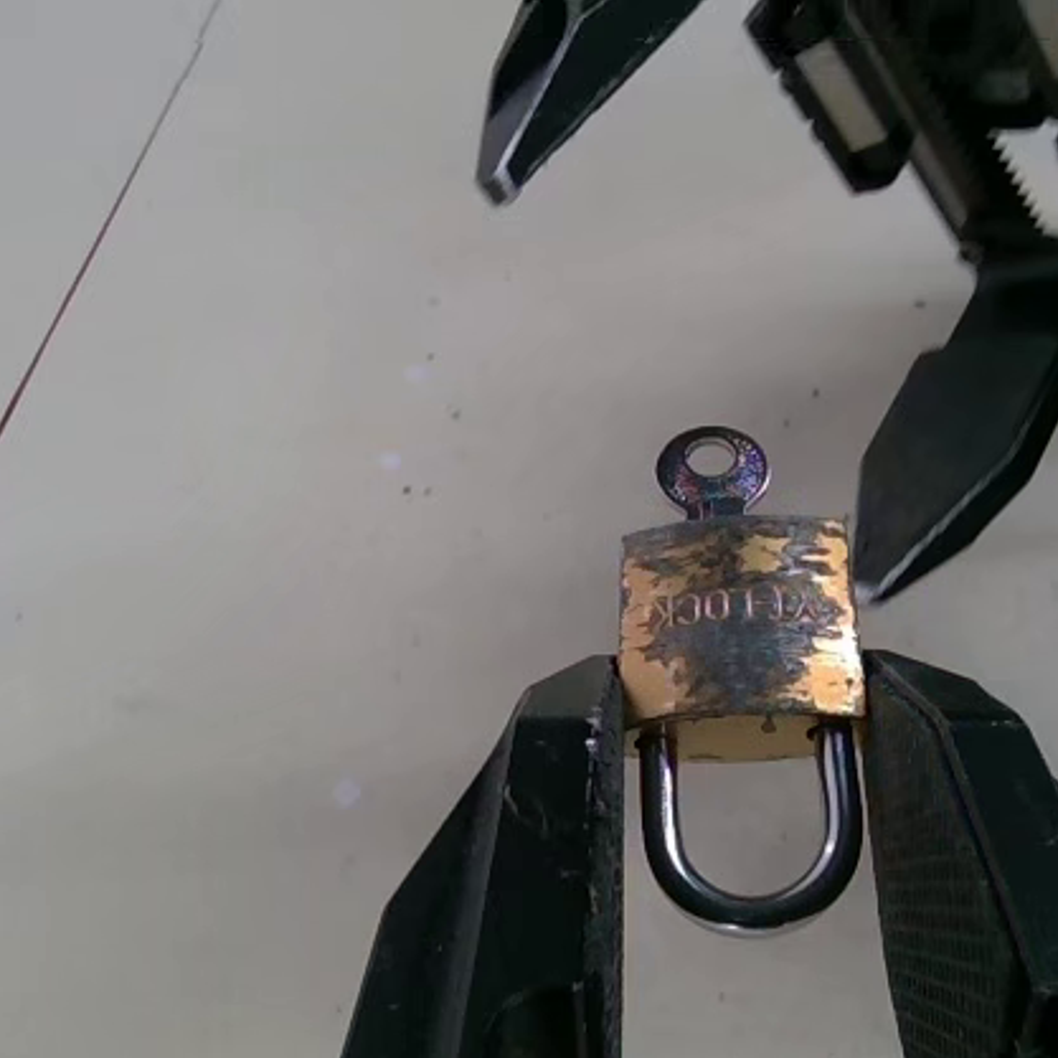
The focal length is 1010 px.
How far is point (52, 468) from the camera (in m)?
0.236
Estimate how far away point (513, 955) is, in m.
0.061
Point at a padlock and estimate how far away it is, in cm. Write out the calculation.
Pixel: (742, 671)
Edge pixels: (624, 690), (862, 666)
Span in the image = sqrt((862 - 624)^2 + (690 - 666)^2) = 239 px
True span: about 2.3 cm
Depth = focal length * true span / span in the image = 1010 * 2.3 / 239 = 9.7 cm
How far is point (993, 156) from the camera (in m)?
0.144
